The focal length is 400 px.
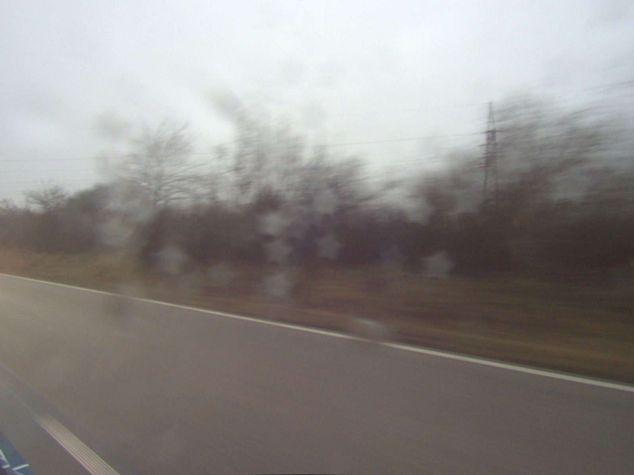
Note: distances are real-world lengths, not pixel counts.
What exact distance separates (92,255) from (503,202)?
73.5ft

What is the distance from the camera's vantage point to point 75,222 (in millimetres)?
26180

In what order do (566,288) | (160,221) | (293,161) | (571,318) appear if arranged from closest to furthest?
1. (571,318)
2. (566,288)
3. (293,161)
4. (160,221)

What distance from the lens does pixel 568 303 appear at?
7.31 metres

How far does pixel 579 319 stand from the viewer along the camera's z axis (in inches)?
274

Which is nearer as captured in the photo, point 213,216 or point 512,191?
point 512,191

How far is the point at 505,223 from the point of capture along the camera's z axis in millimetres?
8974

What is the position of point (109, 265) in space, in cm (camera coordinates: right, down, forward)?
(-1073, 143, 2001)

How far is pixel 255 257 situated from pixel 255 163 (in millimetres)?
5130

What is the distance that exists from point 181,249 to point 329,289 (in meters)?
10.0

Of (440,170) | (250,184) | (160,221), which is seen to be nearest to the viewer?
(440,170)

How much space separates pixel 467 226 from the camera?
9.83 meters

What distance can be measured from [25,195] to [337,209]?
29.5 metres

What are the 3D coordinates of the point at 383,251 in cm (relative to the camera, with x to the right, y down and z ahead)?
(180, 37, 1083)

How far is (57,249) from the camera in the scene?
2710 cm

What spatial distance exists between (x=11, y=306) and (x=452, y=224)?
35.3ft

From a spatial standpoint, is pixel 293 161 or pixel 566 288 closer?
pixel 566 288

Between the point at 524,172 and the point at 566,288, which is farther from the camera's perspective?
the point at 524,172

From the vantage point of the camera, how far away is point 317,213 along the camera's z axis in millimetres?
14464

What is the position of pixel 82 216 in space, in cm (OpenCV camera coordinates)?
(-1565, -136, 2578)

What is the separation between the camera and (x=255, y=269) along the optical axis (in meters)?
13.4

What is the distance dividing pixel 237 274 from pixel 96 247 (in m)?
14.6

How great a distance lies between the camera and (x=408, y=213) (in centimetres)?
1261
